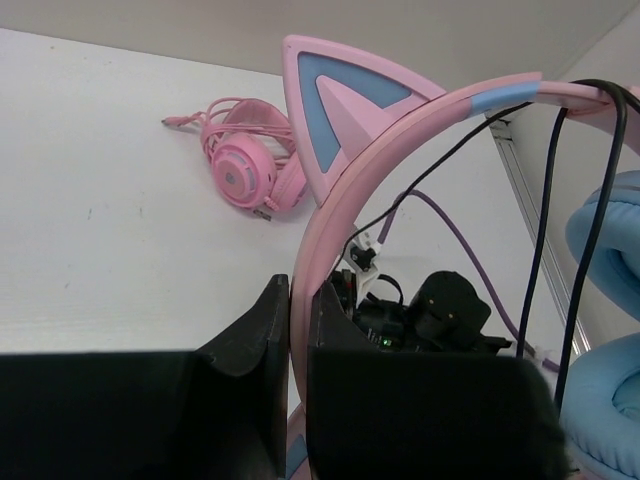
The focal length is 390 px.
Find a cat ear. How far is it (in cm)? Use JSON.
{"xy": [347, 94], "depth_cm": 11.9}
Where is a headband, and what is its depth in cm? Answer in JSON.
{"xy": [378, 122], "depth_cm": 12.0}
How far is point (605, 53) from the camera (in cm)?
75.5
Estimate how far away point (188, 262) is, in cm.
54.7
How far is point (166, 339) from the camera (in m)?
0.496
